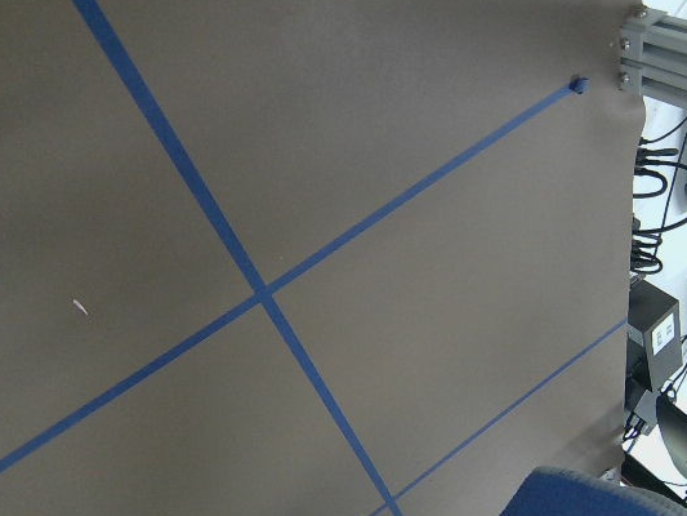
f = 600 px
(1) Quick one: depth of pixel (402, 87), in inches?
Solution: I'd estimate 16.9 in.
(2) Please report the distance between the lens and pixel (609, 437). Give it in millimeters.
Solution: 997 mm, roughly.
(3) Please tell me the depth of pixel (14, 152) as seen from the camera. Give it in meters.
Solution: Roughly 0.322 m.
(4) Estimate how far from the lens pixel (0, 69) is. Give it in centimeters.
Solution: It's roughly 30.1 cm from the lens.
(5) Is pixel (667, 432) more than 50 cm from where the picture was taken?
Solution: Yep
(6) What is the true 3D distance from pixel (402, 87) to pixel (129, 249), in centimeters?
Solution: That's roughly 21.7 cm.
